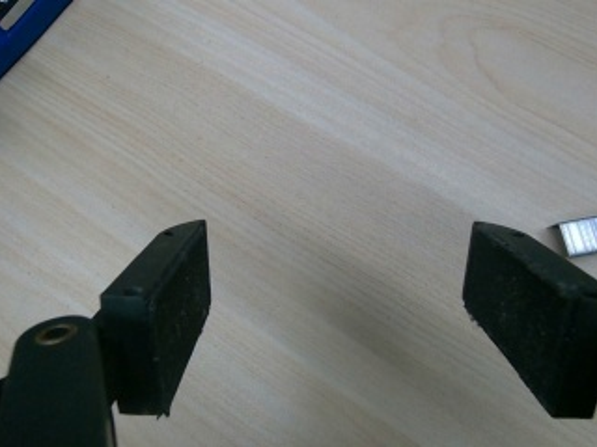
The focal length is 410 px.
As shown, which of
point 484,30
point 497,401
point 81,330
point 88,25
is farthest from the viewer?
point 88,25

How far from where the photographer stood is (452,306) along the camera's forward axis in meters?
0.145

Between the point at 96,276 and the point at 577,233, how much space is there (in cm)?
17.9

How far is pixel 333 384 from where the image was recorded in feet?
0.472

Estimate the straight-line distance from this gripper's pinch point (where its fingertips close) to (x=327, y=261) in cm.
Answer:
4.2

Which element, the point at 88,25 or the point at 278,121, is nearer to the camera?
the point at 278,121

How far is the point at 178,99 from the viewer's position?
0.573 ft

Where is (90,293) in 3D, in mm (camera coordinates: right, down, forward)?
(-82, 28, 160)

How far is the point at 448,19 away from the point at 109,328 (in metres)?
0.174

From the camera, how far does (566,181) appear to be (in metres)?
0.150

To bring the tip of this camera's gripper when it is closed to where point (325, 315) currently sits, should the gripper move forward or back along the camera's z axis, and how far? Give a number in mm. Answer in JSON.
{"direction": "forward", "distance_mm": 37}

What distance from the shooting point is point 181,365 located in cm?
7.8

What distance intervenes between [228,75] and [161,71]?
3.1 centimetres

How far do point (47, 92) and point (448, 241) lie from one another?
0.185 m

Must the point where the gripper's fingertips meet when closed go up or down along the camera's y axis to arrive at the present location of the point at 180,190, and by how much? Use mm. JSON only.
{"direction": "up", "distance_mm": 20}

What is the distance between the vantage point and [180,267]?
3.07 inches

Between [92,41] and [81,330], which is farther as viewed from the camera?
[92,41]

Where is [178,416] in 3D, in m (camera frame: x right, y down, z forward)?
(-0.044, 0.070, 0.147)

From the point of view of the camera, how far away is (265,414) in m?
0.144

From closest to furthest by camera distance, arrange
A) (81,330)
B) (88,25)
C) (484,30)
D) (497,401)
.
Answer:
1. (81,330)
2. (497,401)
3. (484,30)
4. (88,25)

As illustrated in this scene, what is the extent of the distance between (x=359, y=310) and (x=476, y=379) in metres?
0.046

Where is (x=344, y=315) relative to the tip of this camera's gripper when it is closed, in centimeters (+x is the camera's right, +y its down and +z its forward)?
(0.7, 2.7, 3.6)

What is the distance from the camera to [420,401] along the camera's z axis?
140 mm

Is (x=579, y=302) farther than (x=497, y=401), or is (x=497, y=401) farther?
(x=497, y=401)

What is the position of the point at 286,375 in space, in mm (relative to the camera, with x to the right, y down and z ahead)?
(-4, 55, 146)

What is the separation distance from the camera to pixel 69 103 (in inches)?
7.10

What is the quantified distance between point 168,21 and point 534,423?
21.7cm
